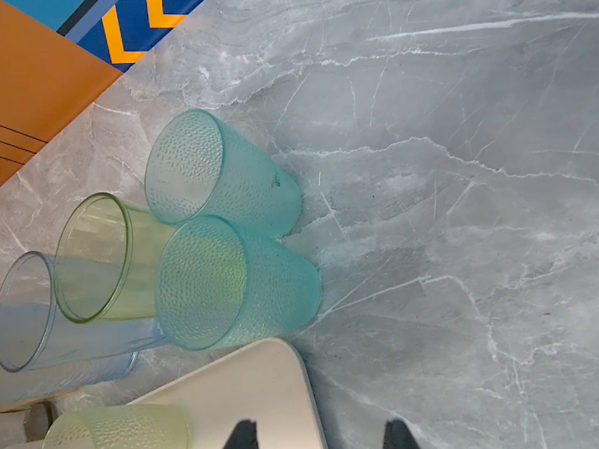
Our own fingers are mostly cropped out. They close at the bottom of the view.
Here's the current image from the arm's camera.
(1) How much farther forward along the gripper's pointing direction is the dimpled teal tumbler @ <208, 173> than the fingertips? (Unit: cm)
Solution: around 18.2 cm
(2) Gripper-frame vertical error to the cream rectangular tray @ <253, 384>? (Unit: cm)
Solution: 18.6 cm down
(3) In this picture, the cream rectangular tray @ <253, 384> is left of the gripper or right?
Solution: left
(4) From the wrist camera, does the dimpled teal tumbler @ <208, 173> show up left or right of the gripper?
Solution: left
